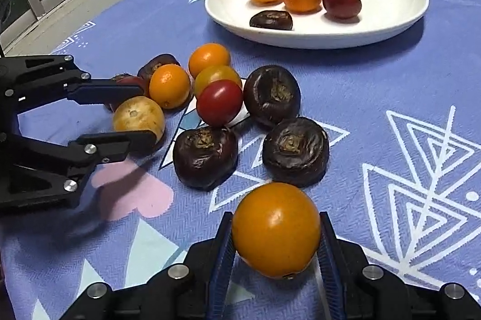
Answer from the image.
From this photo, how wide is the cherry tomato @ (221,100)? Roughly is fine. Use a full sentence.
The physical width of the cherry tomato @ (221,100) comes out to 3 centimetres.
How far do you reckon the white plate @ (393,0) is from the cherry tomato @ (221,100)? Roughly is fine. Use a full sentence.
Measured in 3D, the distance from the white plate @ (393,0) to the cherry tomato @ (221,100) is 26 centimetres.
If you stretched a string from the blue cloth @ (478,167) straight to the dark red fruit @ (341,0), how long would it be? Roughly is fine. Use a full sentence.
The real-world distance between the blue cloth @ (478,167) and the dark red fruit @ (341,0) is approximately 19 centimetres.
